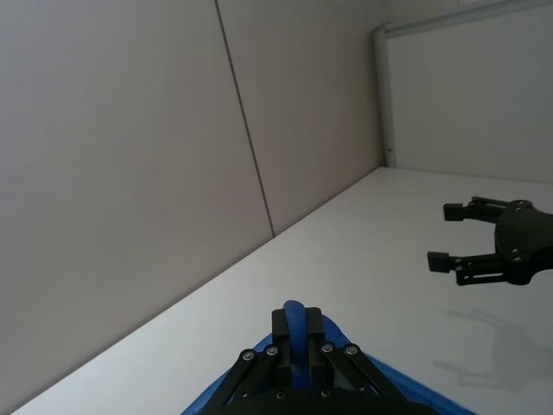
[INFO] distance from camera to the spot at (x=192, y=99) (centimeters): 53.6
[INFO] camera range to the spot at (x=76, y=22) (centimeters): 41.7
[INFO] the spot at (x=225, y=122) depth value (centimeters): 58.3
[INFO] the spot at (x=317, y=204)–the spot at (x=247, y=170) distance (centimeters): 22.7
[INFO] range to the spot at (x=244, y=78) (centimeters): 59.6
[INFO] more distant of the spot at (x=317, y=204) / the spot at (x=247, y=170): spot at (x=317, y=204)
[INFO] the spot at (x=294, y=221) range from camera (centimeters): 74.5
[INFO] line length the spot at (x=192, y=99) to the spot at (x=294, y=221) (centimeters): 33.8
